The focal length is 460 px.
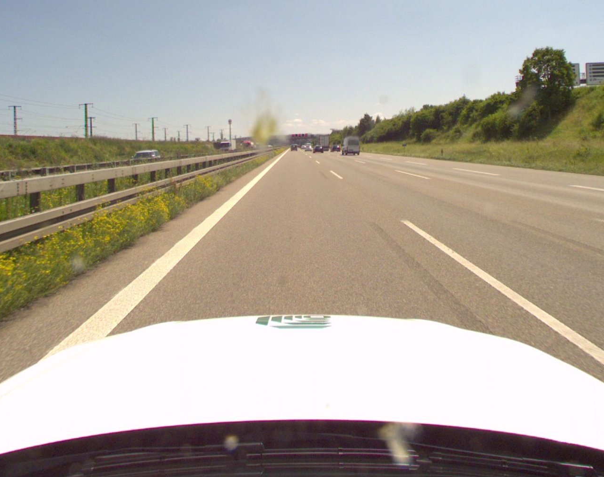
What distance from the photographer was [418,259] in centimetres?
636

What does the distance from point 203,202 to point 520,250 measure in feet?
27.5

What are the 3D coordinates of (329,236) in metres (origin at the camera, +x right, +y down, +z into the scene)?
(0.44, -0.06, 7.88)

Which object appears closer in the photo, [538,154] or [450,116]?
[538,154]

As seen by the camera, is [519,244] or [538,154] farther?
[538,154]

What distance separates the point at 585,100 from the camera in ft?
144

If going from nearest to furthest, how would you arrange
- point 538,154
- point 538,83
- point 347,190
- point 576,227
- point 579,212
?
point 576,227 → point 579,212 → point 347,190 → point 538,154 → point 538,83

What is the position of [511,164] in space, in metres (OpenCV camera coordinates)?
(13.44, -4.77, 29.75)

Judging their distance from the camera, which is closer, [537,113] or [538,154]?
[538,154]

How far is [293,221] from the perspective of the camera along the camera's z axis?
9.47 metres

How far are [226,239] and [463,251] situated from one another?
3.62m

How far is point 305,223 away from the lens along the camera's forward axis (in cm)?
909

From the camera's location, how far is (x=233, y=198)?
1334 cm

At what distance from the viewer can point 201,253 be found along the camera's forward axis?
22.2 ft

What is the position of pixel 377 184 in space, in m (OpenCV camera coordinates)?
(2.88, -2.11, 17.82)

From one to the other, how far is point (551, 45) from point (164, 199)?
49.9 m

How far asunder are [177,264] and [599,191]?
1374 centimetres

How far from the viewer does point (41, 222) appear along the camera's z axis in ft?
18.7

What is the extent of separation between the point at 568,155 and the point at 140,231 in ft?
98.0

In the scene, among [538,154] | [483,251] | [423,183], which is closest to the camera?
[483,251]

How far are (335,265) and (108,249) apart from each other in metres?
3.01

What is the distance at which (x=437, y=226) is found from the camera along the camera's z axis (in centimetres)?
864

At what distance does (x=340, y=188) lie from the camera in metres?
16.0
